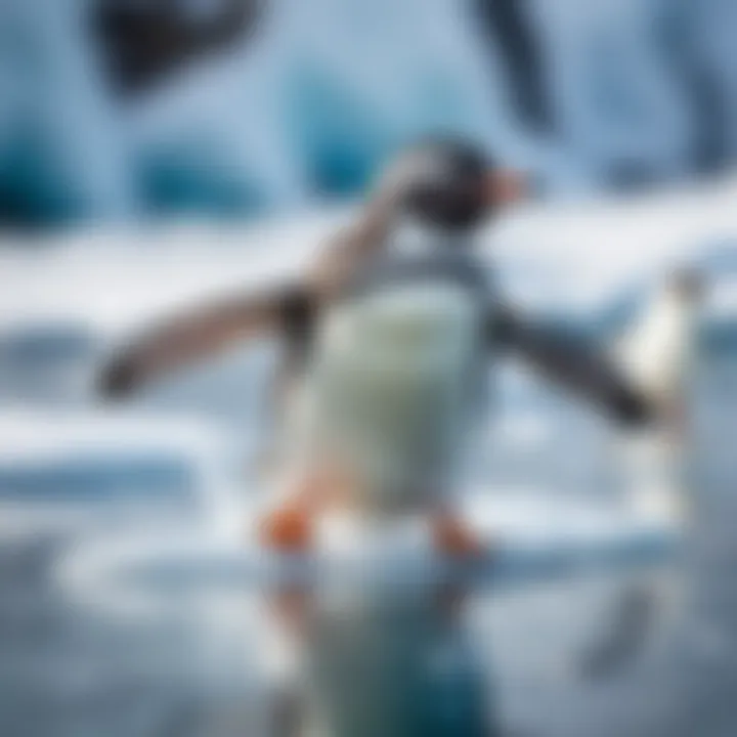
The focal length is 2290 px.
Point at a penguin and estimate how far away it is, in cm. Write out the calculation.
Location: (388, 349)
Endpoints: (265, 521), (523, 193)
Size in pixels = √((523 − 265)² + (521 − 193)²) = 417 px
Actual size ≈ 54.0 cm
Distance = focal length × actual size ÷ size in pixels = 2290 × 54.0 ÷ 417 = 296.5 cm
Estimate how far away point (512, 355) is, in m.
2.959
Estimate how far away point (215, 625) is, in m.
2.896
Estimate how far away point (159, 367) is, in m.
2.980
